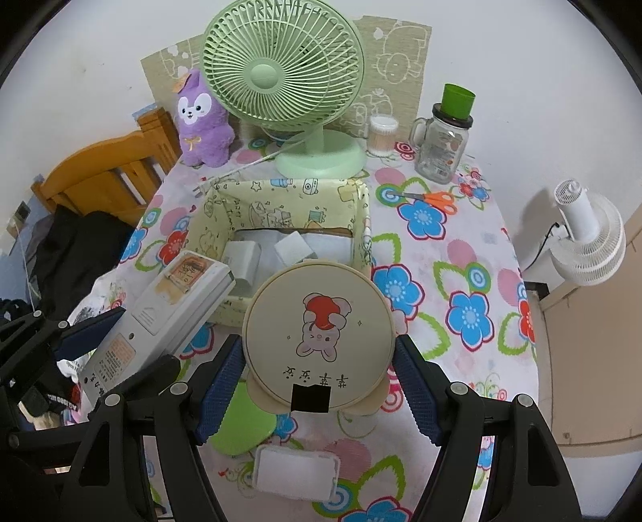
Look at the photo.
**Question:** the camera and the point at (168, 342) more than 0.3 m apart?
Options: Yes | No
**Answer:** No

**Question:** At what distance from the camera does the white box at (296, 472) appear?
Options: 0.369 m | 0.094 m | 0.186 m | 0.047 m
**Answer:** 0.186 m

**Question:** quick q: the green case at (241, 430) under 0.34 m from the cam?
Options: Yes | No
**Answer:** Yes

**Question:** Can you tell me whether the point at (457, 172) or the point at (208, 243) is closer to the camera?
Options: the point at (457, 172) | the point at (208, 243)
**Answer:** the point at (208, 243)

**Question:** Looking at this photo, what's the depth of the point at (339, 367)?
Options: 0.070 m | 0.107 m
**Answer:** 0.107 m

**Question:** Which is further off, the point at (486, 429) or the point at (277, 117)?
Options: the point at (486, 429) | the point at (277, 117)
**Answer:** the point at (277, 117)

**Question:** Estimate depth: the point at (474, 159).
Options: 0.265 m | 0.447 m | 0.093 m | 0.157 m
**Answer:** 0.447 m

